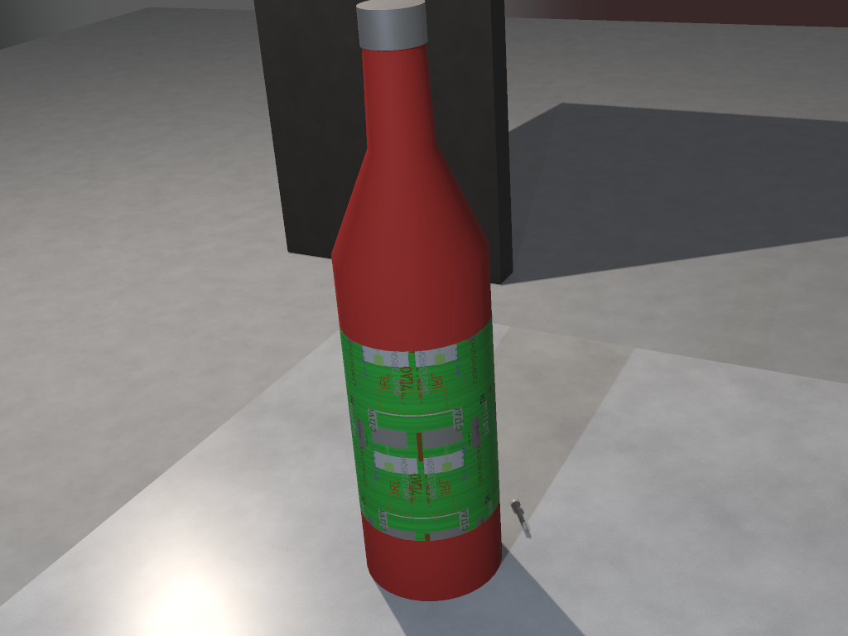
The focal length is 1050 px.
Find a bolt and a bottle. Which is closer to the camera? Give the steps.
Bolt: at (516, 507), depth ~ 61.6 cm
Bottle: at (416, 334), depth ~ 48.4 cm
Comparison: 48.4 < 61.6
Closer to the camera: bottle
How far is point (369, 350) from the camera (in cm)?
49.5
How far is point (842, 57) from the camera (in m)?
3.946
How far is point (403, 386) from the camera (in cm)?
49.6
